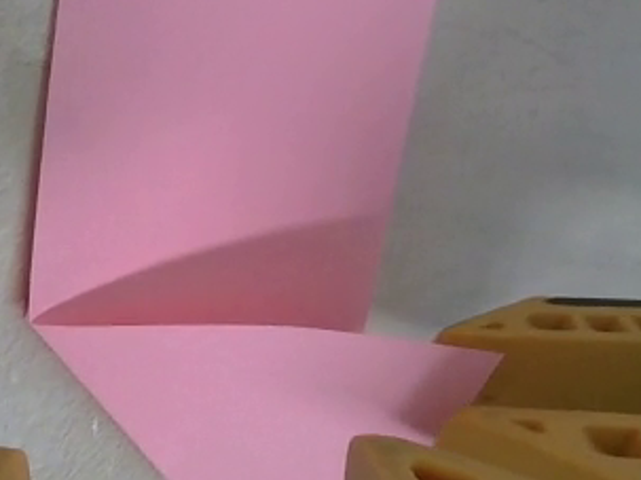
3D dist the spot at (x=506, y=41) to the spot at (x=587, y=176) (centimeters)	10
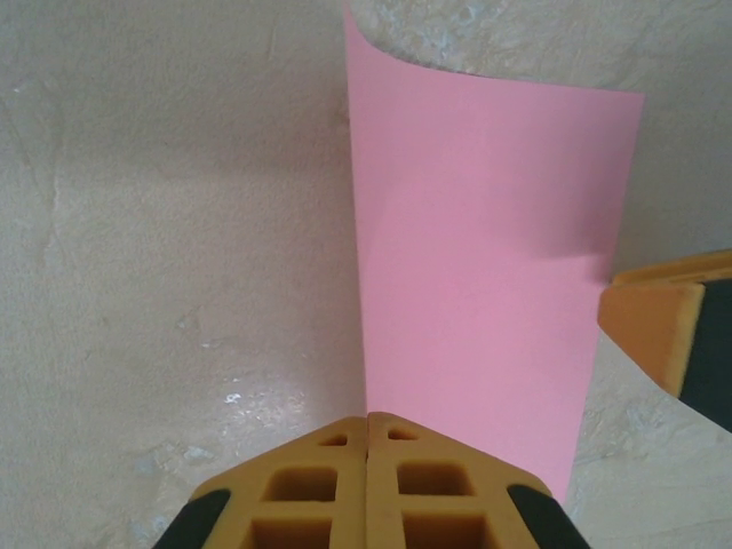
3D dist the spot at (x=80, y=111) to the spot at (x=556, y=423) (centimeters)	23
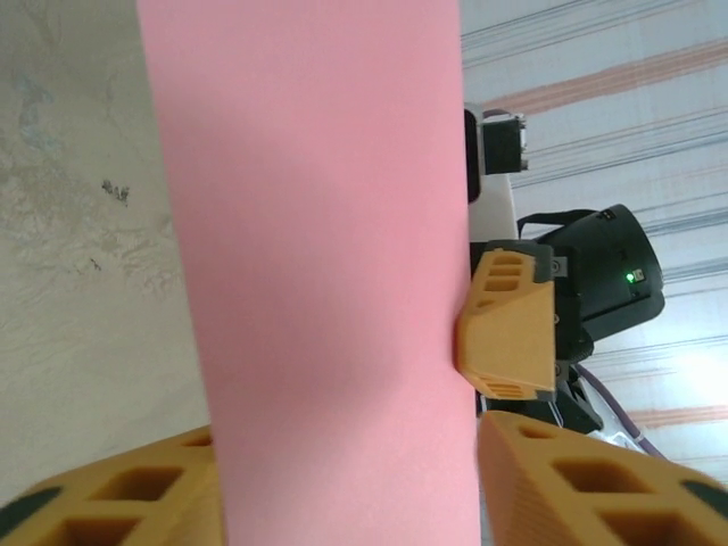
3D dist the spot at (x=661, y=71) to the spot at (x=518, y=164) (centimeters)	60
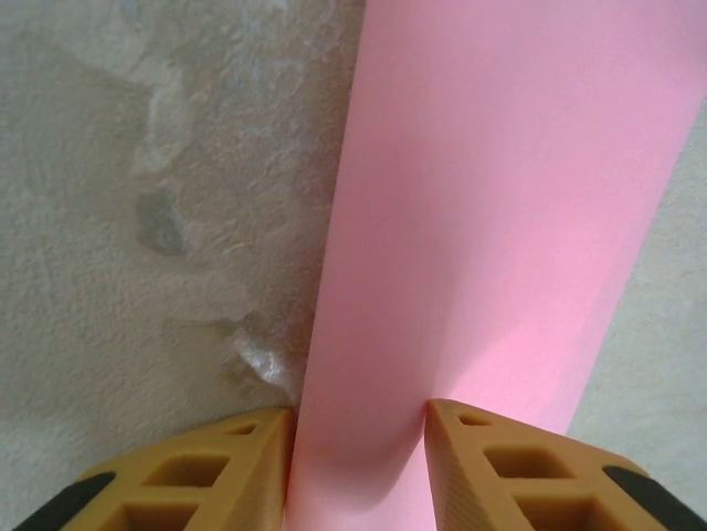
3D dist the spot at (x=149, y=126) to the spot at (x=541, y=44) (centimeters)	7
